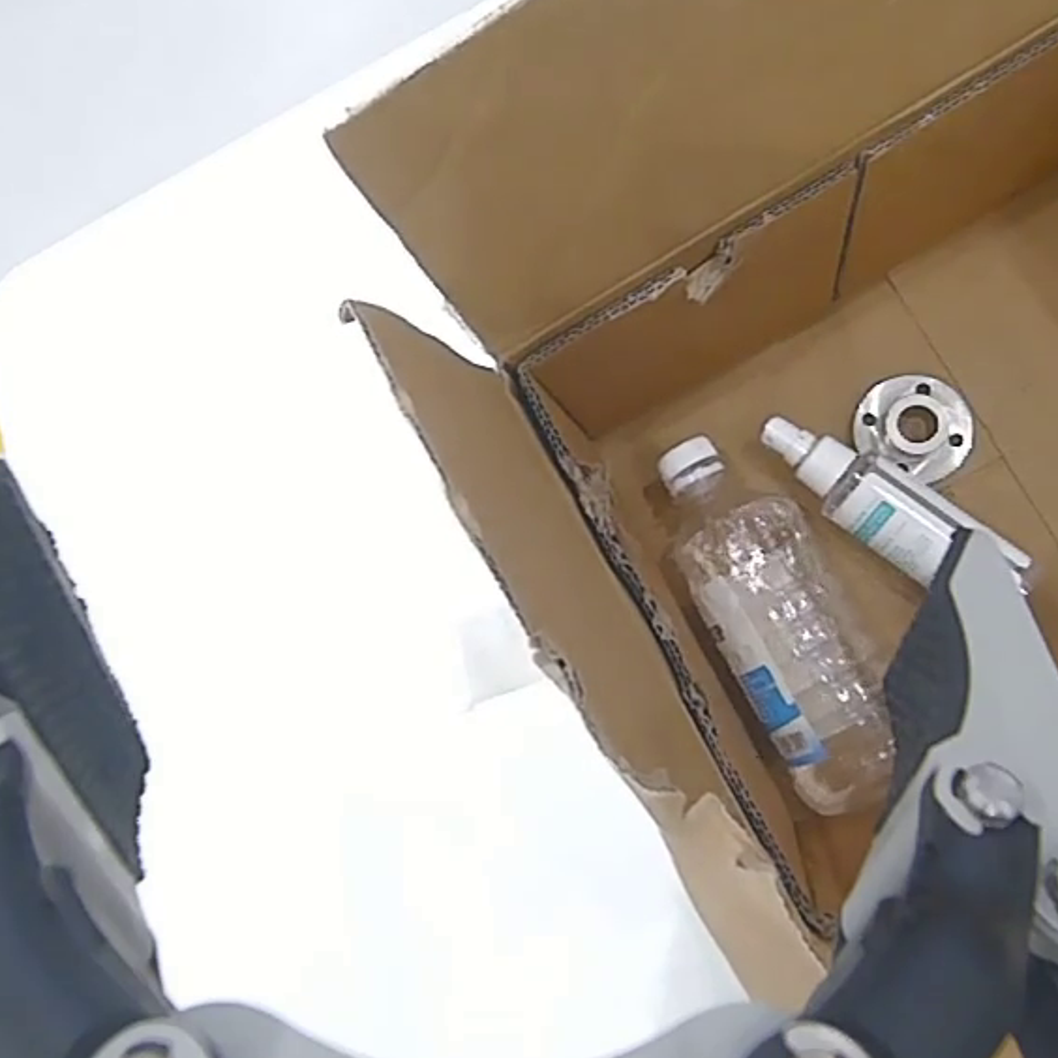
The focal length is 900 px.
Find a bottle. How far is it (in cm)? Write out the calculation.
Pixel: (770, 599)
Edge pixels: (722, 655), (840, 598)
Span in the image = √((840 - 722)² + (655 - 598)²) = 131 px
Physical span ≈ 6.0 cm
Distance from the camera = focal length · physical span / span in the image = 900 · 6.0 / 131 = 41.2 cm
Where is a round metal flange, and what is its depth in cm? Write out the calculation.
Pixel: (910, 421)
Edge pixels: (863, 397), (971, 451)
Span in the image = √((971 - 863)² + (451 - 397)²) = 121 px
Physical span ≈ 5.8 cm
Distance from the camera = focal length · physical span / span in the image = 900 · 5.8 / 121 = 43.1 cm
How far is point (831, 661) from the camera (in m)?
0.402
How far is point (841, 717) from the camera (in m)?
0.395
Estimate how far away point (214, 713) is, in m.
0.537
